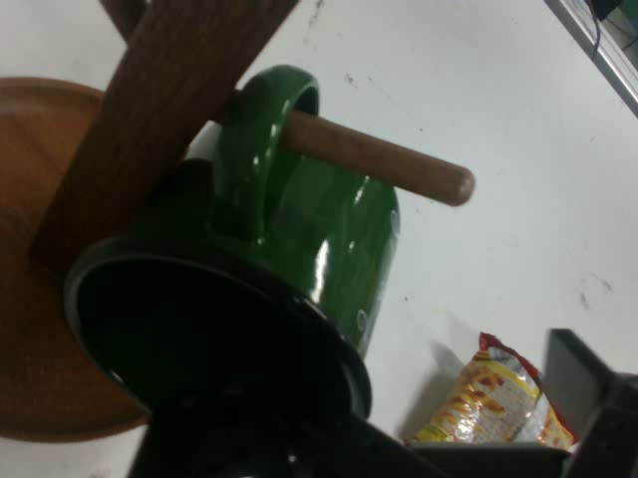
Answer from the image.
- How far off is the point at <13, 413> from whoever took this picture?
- Its depth is about 21.2 cm.
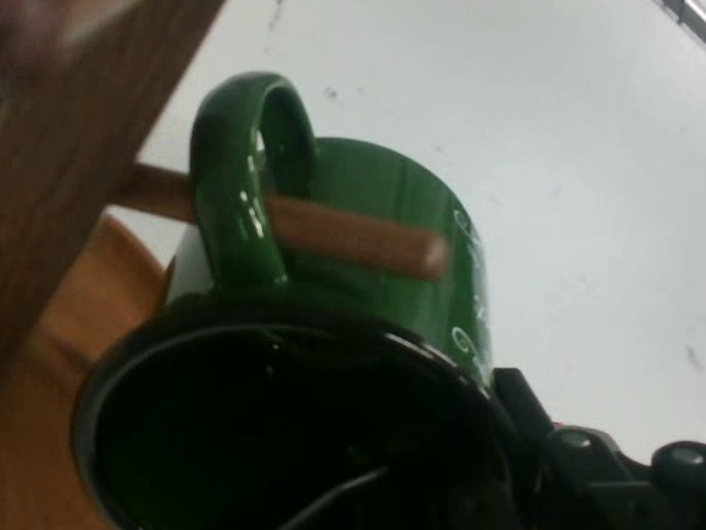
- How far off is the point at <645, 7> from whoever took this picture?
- Its depth is about 61.5 cm.
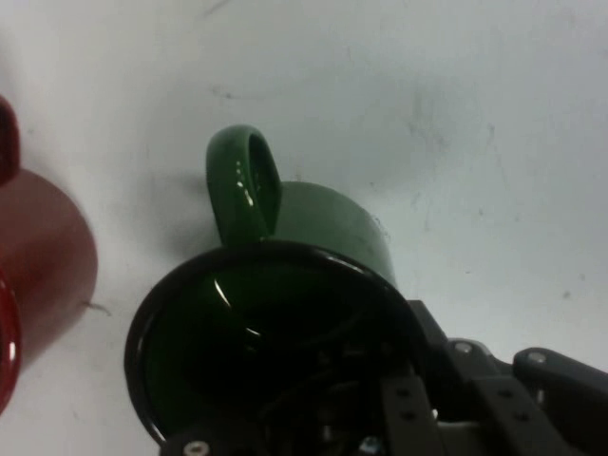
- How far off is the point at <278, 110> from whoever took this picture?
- Its depth is about 24.3 cm.
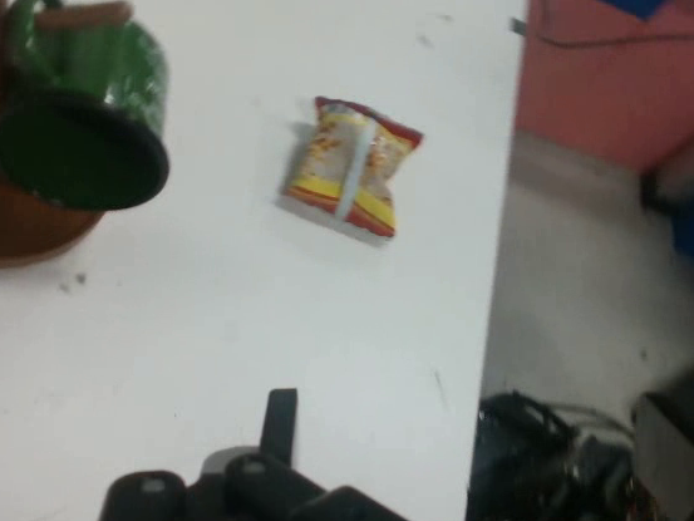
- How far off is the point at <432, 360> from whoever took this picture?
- Its depth is about 52.0 cm.
